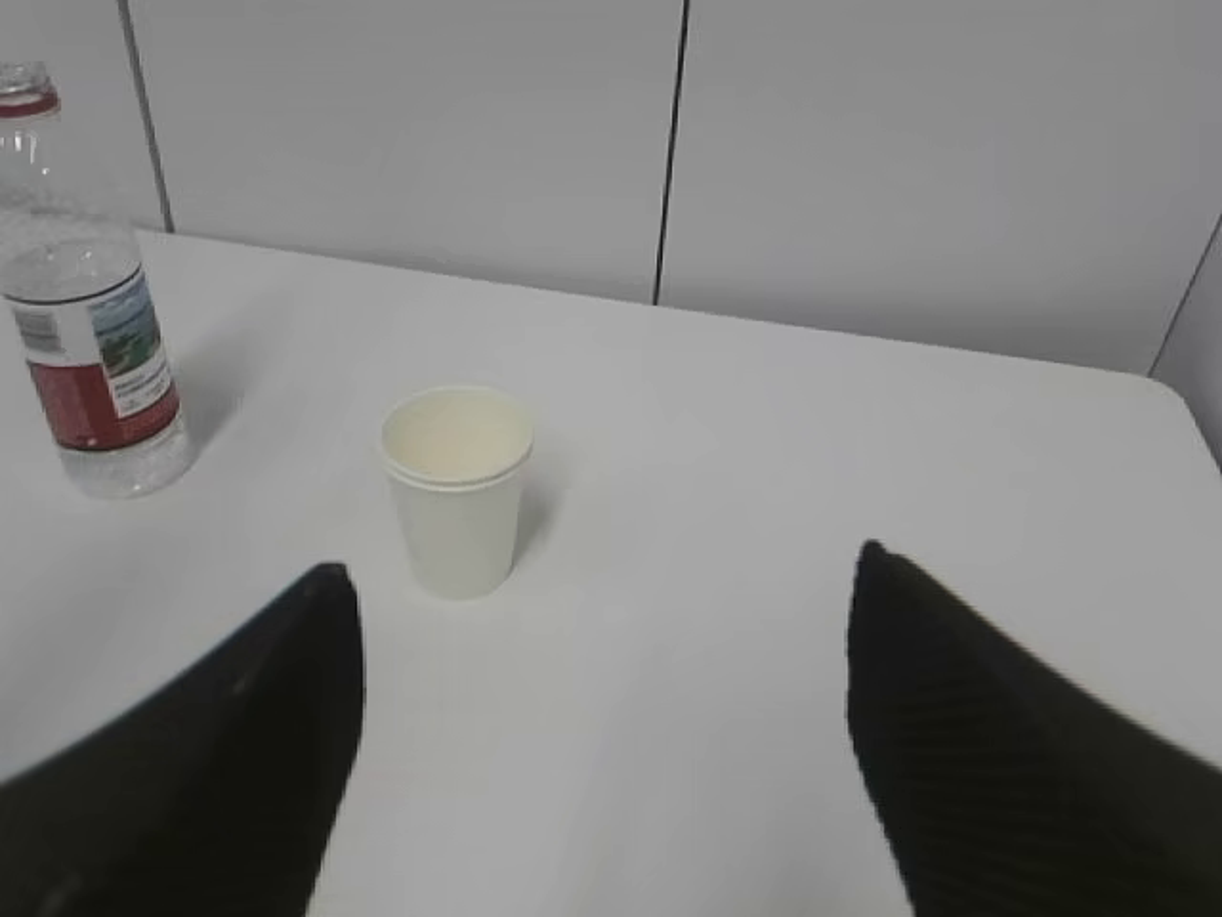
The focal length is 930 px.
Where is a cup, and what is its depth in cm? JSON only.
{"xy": [455, 488], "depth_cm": 42.0}
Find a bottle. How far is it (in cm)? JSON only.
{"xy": [86, 325], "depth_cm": 45.7}
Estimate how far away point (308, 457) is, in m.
0.56
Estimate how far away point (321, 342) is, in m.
0.67
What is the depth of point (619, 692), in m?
0.45
